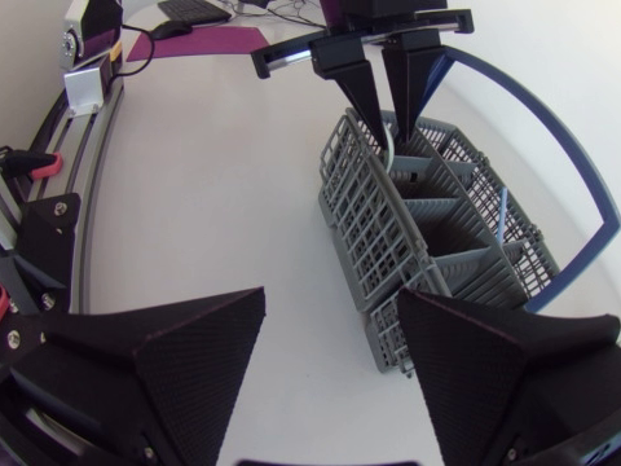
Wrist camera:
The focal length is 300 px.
Which is farther from the spot the photo was taken from, point 417,174 or point 456,343?
point 417,174
Point 287,357 and point 101,99: how much farther off is the second one in meters? Leave out the unit.
0.068
closer to camera: point 118,180 or point 383,324?
point 383,324
Can you tell how far point 192,36 is from the camera in meters? Leave out the unit.
0.585
Give me the direct distance from point 287,357 to point 118,180. Use meters. Leave out the unit.
0.268
Quick check: how far is point 383,324 from point 417,174 in meters? Leave out the unit.
0.139
